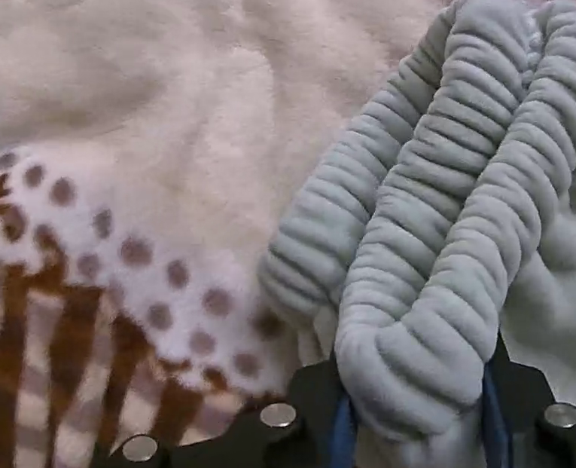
Depth-wise, pixel (355, 226) or pixel (141, 289): which comes first?
Answer:
pixel (355, 226)
Depth to pixel (557, 66), please. I need it in centimetres. Round it.
Answer:
10 centimetres
Please report the distance between the lens and pixel (333, 426). I need it in centimetres. Round it.
Answer:
8 centimetres
Pixel (278, 155) — depth, in centimetres? Round it.
Answer:
17 centimetres
Say the depth of pixel (308, 250). I need it in centimetres. Round it.
Answer:
12 centimetres
What's the depth of pixel (540, 93) in this frame, in centimetres? Round it.
Answer:
10 centimetres
